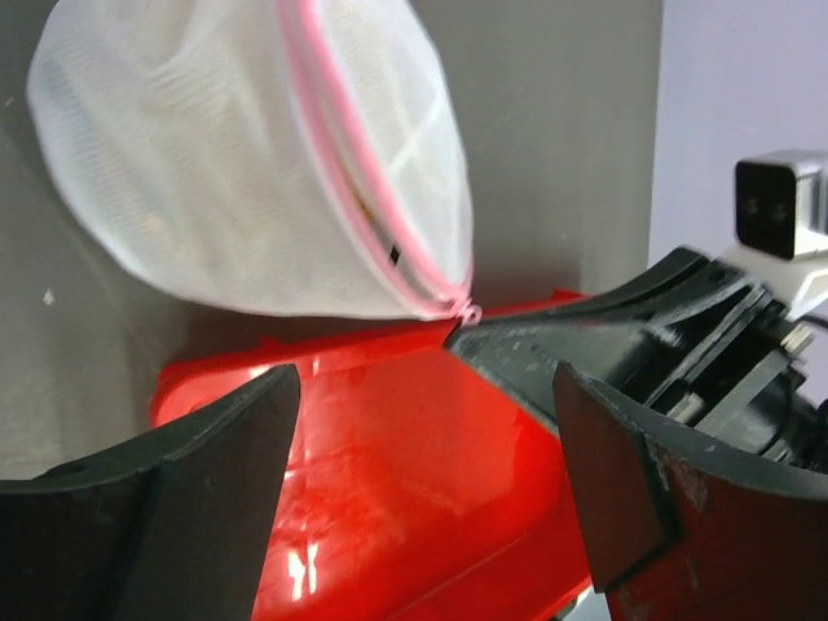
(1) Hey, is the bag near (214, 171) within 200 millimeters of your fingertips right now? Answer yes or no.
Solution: Yes.
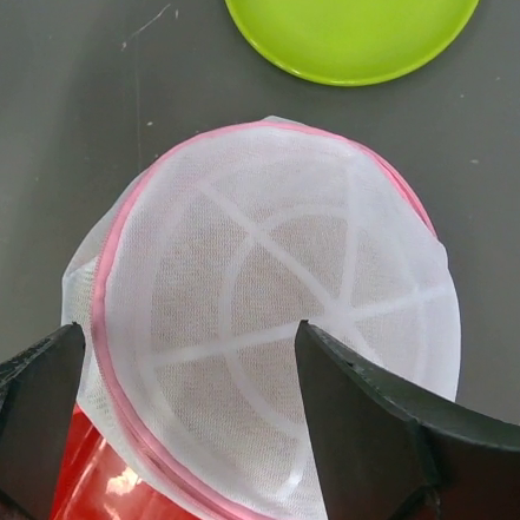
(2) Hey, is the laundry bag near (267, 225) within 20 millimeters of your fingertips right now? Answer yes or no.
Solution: No.
